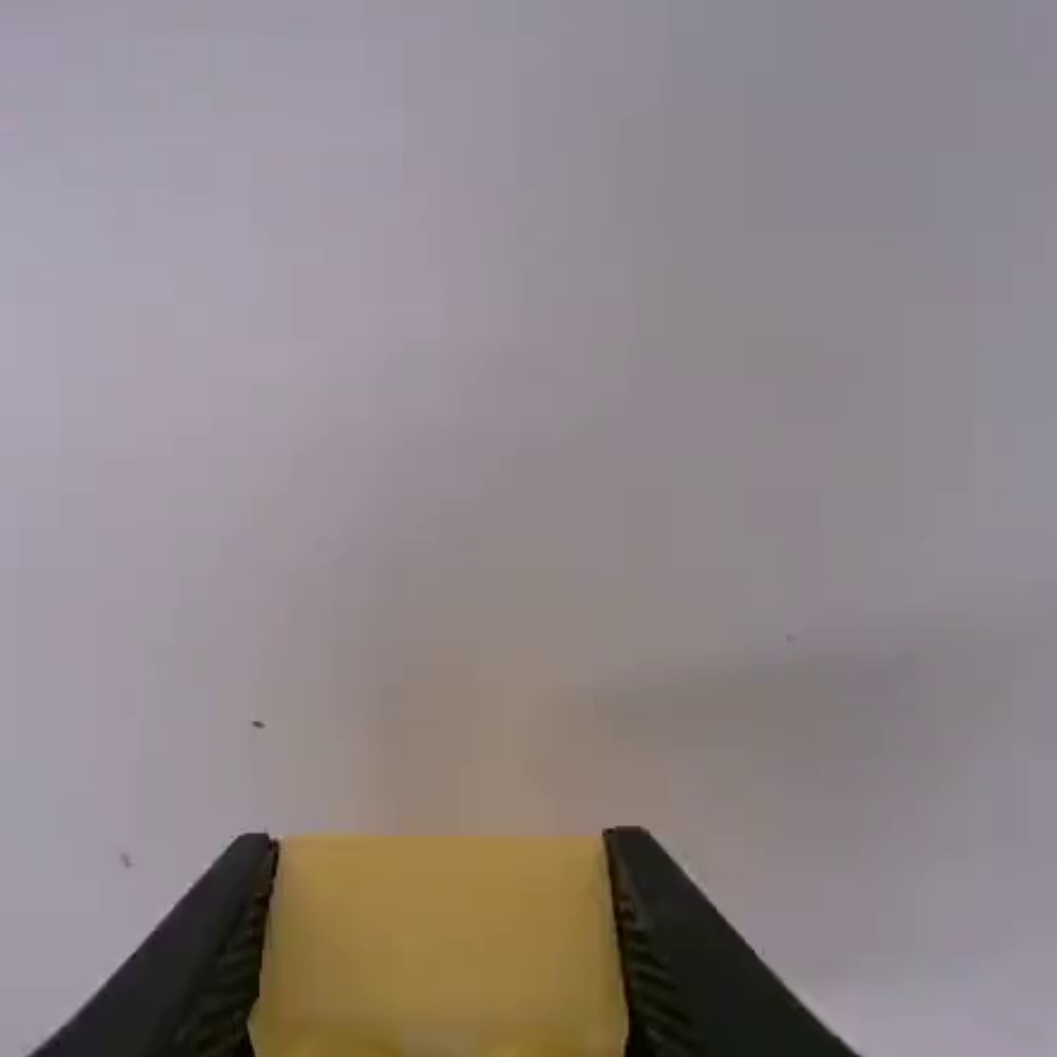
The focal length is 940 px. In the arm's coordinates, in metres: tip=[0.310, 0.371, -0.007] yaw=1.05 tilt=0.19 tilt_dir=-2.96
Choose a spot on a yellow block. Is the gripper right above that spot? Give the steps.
Yellow block: at (441, 934)
Where the gripper would land: (449, 883)
Error right in the image: about 0.001 m
Error up in the image: about 0.004 m
Image right, in the arm's axes = (cos(yaw), sin(yaw)) = (cos(1.05), sin(1.05)) = (0.498, 0.867)
Image up, in the arm's axes = (-sin(yaw), cos(yaw)) = (-0.867, 0.498)
Move = error right * image right + error up * image up = 0.001 * (0.498, 0.867) + 0.004 * (-0.867, 0.498) = (-0.003, 0.003) m
New position = tip + move = (0.310, 0.371) + (-0.003, 0.003) = (0.307, 0.374) m
Length of the move = sqrt((-0.003)^2 + 0.003^2) = 0.004 m
Lined up (within 0.02 m)? 0.004 < 0.02, so yes
